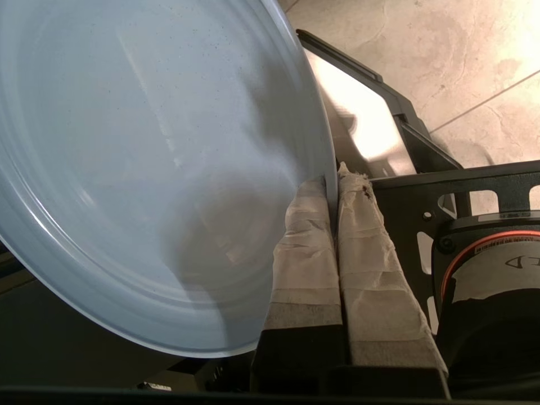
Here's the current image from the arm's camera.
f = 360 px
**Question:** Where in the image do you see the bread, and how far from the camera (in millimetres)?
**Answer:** I don't see the bread anywhere in the frame.

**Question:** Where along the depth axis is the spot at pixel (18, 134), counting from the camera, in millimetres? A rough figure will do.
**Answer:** roughly 192 mm

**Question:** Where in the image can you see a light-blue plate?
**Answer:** (126, 169)

